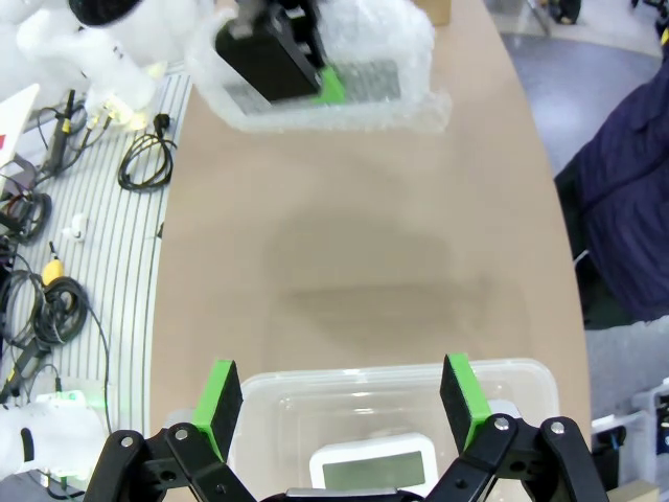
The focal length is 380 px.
Depth of the white clock @ column 376, row 466 from the viewer, in inches? No need to be exact.
I'd say 14 in.
From where this photo was taken, how far away is the spot at pixel column 232, row 251, in inches? No need to be exact.
Around 21 in.
Measure the straight-line distance from the spot at pixel column 190, row 480 to the white clock @ column 376, row 466. In inches, please. No need to be exact.
They're about 13 in apart.
Tell which is farther away: the spot at pixel column 625, row 471 or the spot at pixel column 564, row 15.
The spot at pixel column 564, row 15.
how about the spot at pixel column 532, row 129, is it farther than 8 in from the camera
yes
